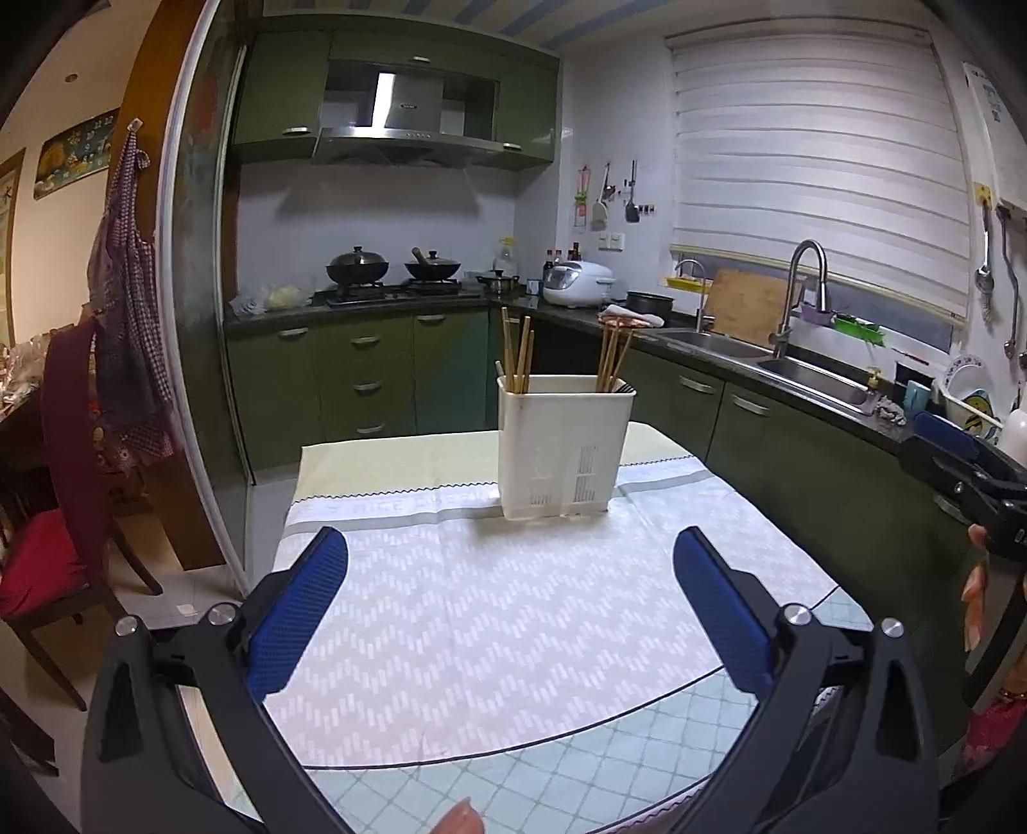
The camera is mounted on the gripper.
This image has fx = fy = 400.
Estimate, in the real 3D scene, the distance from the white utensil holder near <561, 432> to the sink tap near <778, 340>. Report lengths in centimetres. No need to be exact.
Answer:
Straight line: 112 centimetres.
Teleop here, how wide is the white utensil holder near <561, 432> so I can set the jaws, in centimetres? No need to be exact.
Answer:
It measures about 14 centimetres.
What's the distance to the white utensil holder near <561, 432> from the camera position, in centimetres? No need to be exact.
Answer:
Its depth is about 41 centimetres.
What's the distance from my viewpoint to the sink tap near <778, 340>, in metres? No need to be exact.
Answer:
Roughly 1.08 metres from the viewpoint.
